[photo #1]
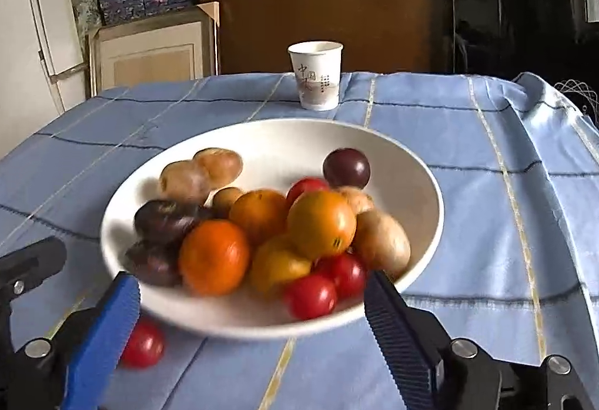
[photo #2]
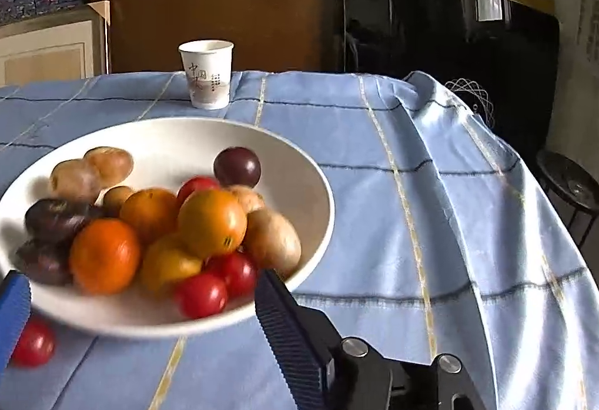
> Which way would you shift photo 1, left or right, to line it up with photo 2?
Left
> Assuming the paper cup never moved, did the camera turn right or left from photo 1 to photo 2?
Right
